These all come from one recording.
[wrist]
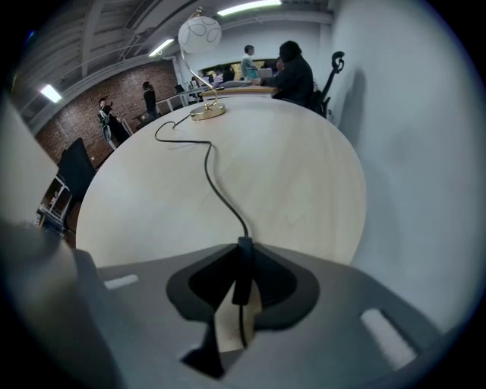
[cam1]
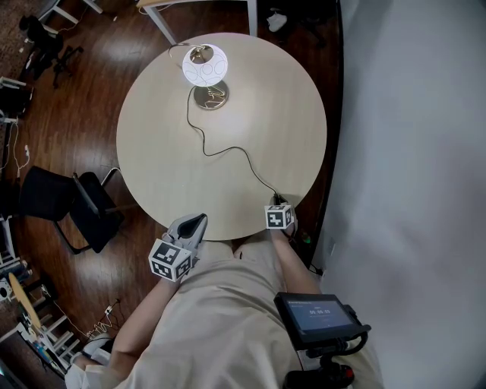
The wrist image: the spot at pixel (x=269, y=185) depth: 17.3 cm
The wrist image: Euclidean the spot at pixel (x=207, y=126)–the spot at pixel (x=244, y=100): 35.7 cm
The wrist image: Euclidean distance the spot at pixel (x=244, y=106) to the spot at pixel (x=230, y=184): 46.6 cm
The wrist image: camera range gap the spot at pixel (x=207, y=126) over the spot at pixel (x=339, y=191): 18.2 cm
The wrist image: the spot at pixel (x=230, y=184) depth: 18.0 cm
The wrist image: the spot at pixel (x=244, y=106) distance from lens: 45.2 cm
